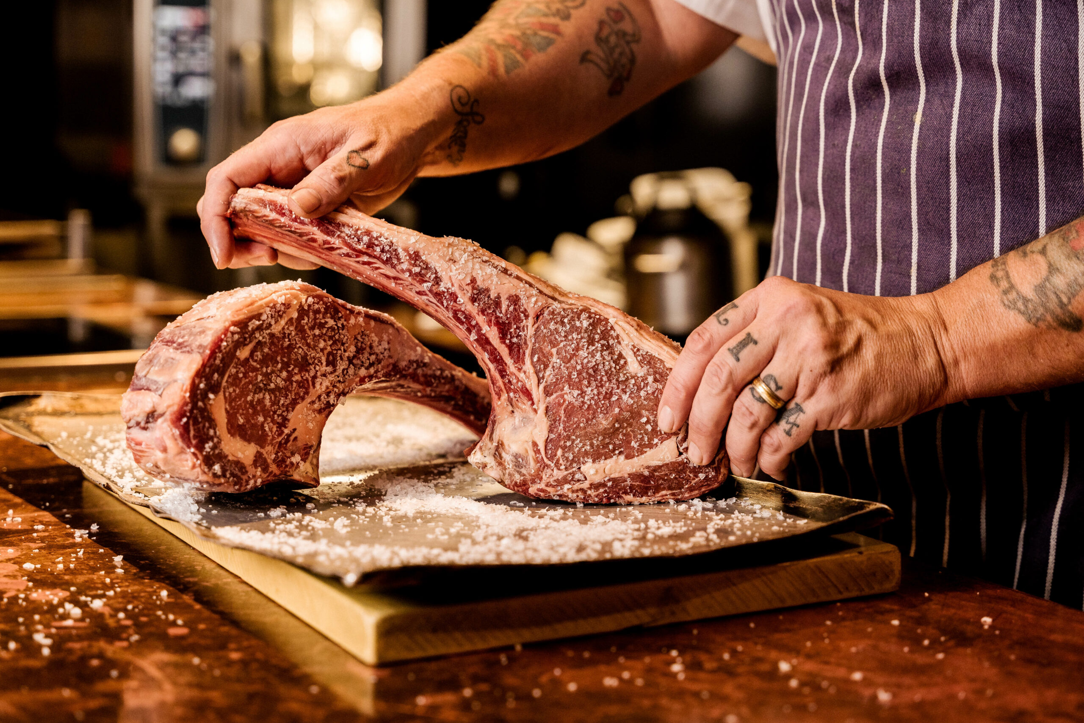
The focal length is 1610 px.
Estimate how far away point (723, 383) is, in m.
0.981
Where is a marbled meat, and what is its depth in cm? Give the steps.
Location: (521, 350)
Opposite edges: (260, 185), (707, 489)
Span in the image = sqrt((707 - 260)^2 + (489 - 185)^2) = 541 px
Real span ≈ 35.5 cm
Distance from the camera = focal length * real span / span in the image = 1610 * 35.5 / 541 = 105.6 cm
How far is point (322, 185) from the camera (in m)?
1.081
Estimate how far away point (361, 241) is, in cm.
106.9
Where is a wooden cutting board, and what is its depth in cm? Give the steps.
Location: (546, 594)
Opposite edges: (111, 522), (897, 581)
Span in the image = sqrt((897 - 111)^2 + (581 - 522)^2) = 788 px
Real span ≈ 43.1 cm
Distance from the camera = focal length * real span / span in the image = 1610 * 43.1 / 788 = 88.1 cm
